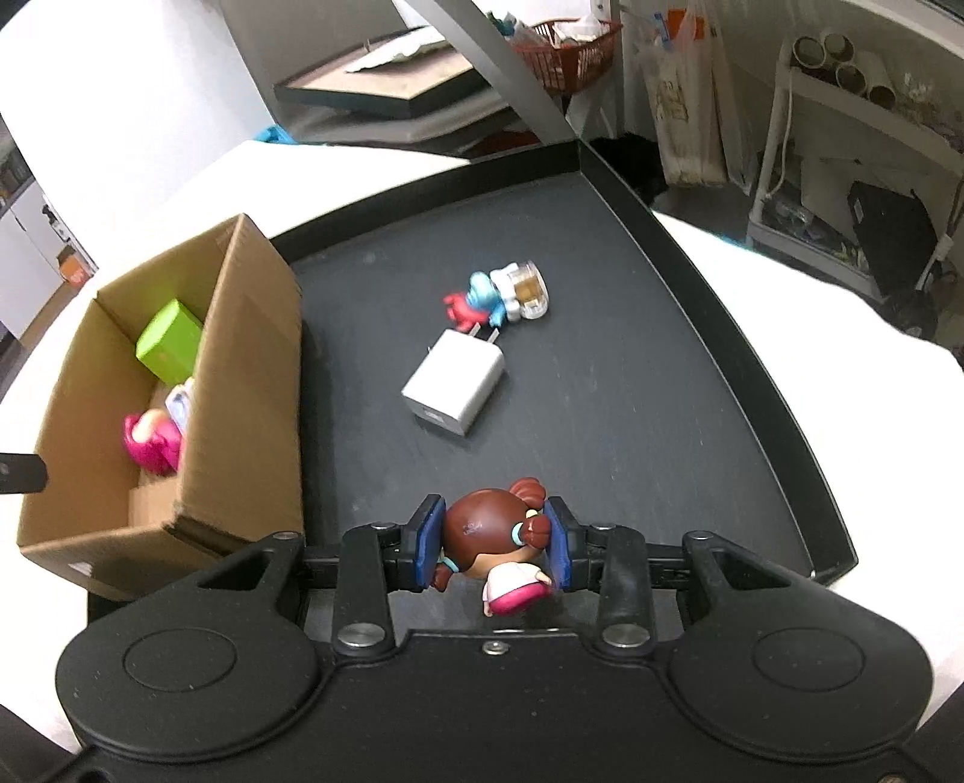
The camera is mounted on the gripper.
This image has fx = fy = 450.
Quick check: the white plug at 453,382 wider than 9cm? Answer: No.
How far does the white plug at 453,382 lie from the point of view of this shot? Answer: Approximately 23.2cm.
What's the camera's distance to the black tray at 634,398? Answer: Approximately 23.2cm.
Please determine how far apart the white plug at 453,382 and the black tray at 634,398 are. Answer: Approximately 9.6cm.
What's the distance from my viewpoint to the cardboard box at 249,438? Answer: Approximately 18.0cm.
